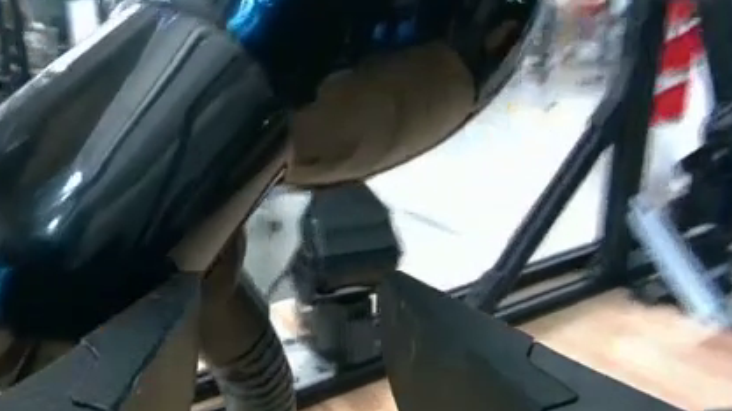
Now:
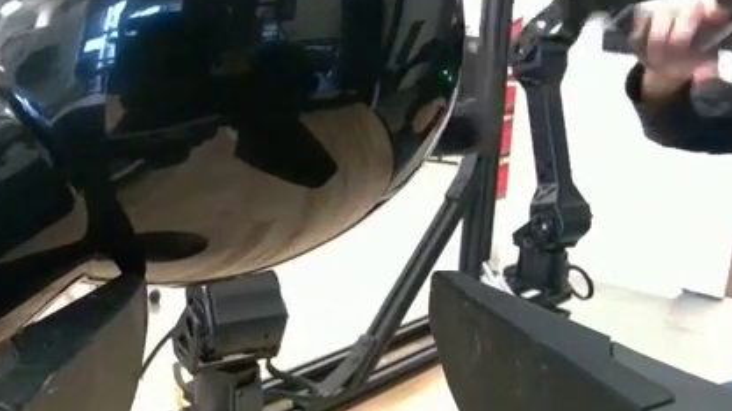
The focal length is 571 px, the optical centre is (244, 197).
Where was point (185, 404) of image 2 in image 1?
[303, 332]
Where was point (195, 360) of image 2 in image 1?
[311, 292]
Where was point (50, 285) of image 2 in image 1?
moved
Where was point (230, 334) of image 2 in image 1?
[341, 267]
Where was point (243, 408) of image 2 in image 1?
[355, 339]
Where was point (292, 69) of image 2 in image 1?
moved
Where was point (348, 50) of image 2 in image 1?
moved
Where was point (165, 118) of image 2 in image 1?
moved
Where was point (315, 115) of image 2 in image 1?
moved
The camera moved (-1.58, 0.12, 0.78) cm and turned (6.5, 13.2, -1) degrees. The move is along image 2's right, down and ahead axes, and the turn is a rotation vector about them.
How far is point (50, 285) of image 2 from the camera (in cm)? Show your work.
Same point in image 1: it moved, so can't triangulate
Depth ~ 9.6 cm
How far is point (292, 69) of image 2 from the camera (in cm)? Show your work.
Same point in image 1: it moved, so can't triangulate
Depth ~ 9.5 cm
